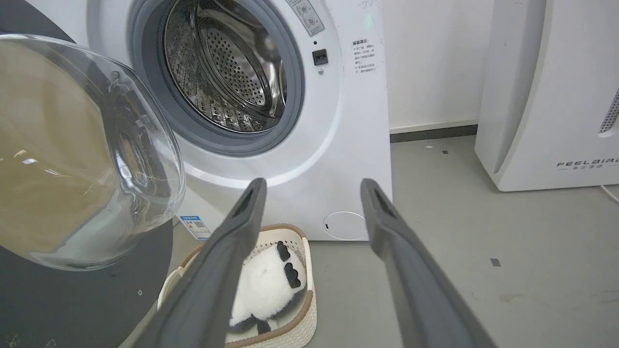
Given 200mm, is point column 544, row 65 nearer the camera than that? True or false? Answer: False
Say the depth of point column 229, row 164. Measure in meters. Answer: 0.556m
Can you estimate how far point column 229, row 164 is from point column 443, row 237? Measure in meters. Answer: 0.564m
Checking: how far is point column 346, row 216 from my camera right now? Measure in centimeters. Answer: 56.9cm
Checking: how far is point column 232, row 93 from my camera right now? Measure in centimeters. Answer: 80.9cm
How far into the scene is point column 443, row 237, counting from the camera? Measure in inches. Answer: 23.7in
